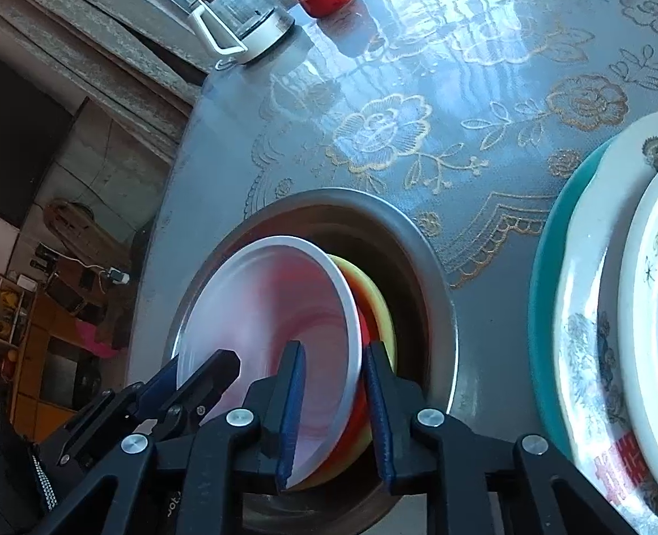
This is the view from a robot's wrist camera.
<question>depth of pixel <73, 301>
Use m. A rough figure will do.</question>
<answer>About 1.82 m.</answer>
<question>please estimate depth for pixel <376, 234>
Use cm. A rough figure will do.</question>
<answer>About 15 cm.</answer>
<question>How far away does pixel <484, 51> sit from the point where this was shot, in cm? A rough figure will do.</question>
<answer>About 22 cm.</answer>
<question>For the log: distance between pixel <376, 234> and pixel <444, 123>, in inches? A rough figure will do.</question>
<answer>About 5 in.</answer>
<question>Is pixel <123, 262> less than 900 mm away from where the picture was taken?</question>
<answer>No.</answer>
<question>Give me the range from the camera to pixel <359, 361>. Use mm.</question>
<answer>About 108 mm.</answer>
